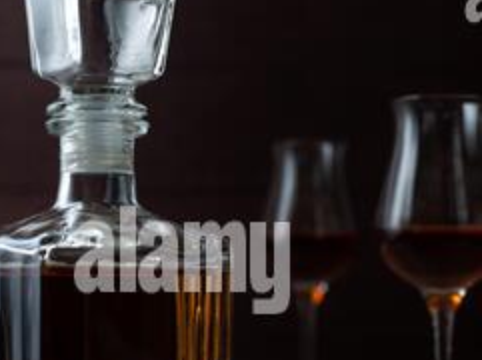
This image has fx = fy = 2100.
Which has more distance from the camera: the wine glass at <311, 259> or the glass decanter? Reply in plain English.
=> The wine glass, by depth.
